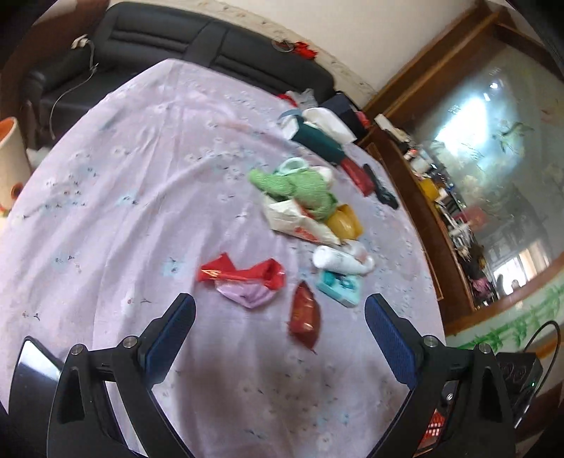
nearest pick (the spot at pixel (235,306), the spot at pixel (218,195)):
spot at pixel (235,306)
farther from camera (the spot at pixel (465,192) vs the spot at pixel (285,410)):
spot at pixel (465,192)
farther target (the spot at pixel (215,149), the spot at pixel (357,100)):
spot at pixel (357,100)
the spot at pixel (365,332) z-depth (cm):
29.4
